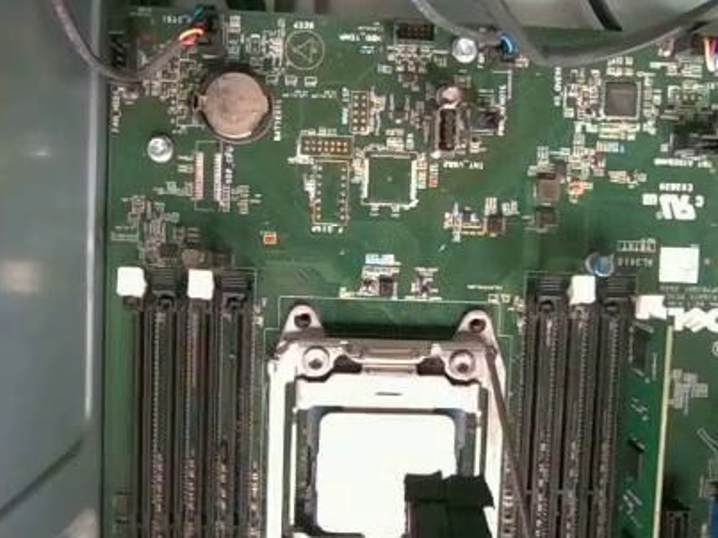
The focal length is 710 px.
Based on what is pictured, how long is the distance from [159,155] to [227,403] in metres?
0.082

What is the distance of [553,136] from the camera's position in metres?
0.225

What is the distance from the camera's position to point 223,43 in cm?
22.4

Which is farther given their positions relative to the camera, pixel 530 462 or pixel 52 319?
pixel 530 462

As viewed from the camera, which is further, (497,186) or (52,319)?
(497,186)

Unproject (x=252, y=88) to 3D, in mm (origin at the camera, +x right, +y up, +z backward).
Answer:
(-33, 56, -219)

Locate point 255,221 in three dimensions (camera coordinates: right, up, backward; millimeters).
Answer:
(-33, 15, -229)

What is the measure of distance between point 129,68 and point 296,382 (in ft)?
0.368

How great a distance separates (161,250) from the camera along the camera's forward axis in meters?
0.230

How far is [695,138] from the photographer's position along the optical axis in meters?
0.215

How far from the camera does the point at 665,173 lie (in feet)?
0.740

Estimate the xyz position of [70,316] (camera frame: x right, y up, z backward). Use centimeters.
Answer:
(-8.5, -1.4, -21.4)

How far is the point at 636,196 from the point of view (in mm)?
227

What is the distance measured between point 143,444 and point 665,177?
19.2cm

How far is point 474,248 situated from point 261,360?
7.8cm

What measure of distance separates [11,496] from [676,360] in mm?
201

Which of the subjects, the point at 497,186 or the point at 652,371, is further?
the point at 497,186

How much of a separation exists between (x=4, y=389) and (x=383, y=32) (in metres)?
0.148

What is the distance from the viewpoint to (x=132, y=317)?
23.1 centimetres

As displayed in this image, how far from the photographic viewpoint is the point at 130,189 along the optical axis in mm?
229

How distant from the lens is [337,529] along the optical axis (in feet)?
0.757
